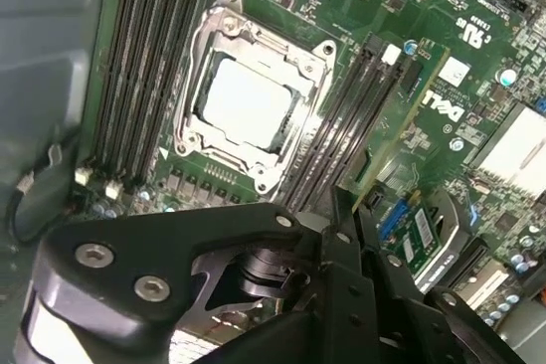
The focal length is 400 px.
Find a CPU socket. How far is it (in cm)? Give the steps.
Location: (253, 91)
Opposite edges: (228, 166), (271, 31)
Size in the image = √((271 − 228)² + (166 − 31)²) = 142 px
True size ≈ 8.3 cm
Distance = focal length × true size / size in the image = 400 × 8.3 / 142 = 23.4 cm
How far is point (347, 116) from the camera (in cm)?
23.1
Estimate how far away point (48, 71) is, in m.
0.201
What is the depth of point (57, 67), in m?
0.207
